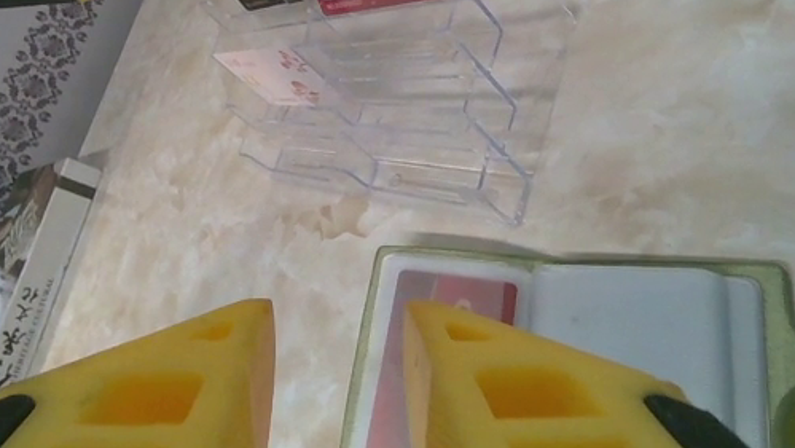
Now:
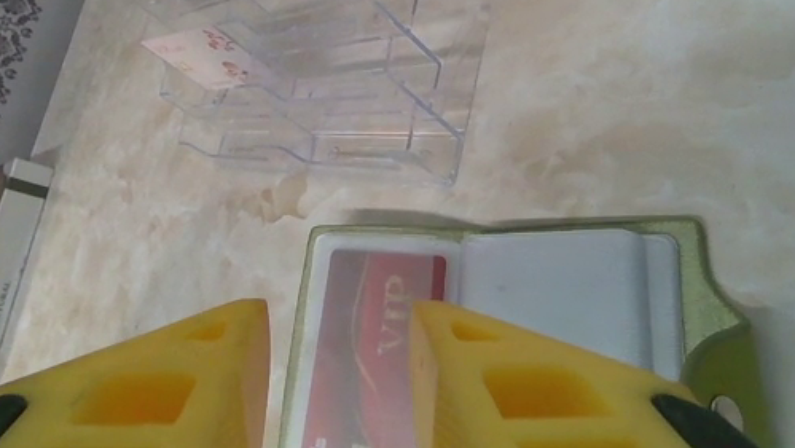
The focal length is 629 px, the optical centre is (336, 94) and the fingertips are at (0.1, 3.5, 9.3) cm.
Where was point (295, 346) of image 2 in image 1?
[359, 362]
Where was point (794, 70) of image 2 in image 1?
out of view
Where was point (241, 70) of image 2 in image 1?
[309, 91]
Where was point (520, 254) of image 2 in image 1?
[594, 286]
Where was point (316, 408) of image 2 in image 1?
[379, 424]
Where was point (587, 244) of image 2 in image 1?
[663, 282]
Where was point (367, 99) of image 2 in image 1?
[436, 132]
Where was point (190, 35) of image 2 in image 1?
[262, 53]
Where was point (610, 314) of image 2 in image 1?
[690, 353]
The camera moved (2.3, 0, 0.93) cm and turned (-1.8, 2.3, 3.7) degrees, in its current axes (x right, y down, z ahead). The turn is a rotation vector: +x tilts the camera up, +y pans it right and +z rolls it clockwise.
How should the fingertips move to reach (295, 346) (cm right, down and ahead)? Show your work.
Same point in image 1: (359, 362)
Lens distortion: small
With the camera's turn undone = (359, 362) rotated by (1.8, -2.3, -3.7) degrees = (350, 337)
Disparity in x = 350 − 295 = 55 px
Pixels from centre = 350 − 336 = 14 px
Depth = (focal length × move right − pixels from centre × move ahead) ÷ disparity = (629 × 2.3 − 14 × 0.93) ÷ 55 = (1446.7 − 13.02) ÷ 55 = 1433.68 ÷ 55 = 26.1 cm
Right of the camera = (x − centre x) × depth ÷ focal length = (295 − 336) × 26.1 ÷ 629 = -1.7 cm
Down from the camera = (y − centre y) × depth ÷ focal length = (346 − 94) × 26.1 ÷ 629 = 10.5 cm
Offset = (right, down, depth) − fingertips = (-1.7, 10.5, 26.1) − (0.1, 3.5, 9.3) = (-1.8, 7.0, 16.8) cm
Would the fingertips close on that exact spot? no
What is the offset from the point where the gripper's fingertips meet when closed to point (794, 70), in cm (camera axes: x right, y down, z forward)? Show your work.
Same point in image 1: out of view, so can't triangulate
Depth by eye ≈ 18.4 cm
Right of the camera ≈ 13.6 cm
Down from the camera ≈ -0.7 cm
Offset = (right, down, depth) − fingertips = (13.6, -0.7, 18.4) − (0.1, 3.5, 9.3) = (13.5, -4.2, 9.1) cm
Would the fingertips close on that exact spot? no
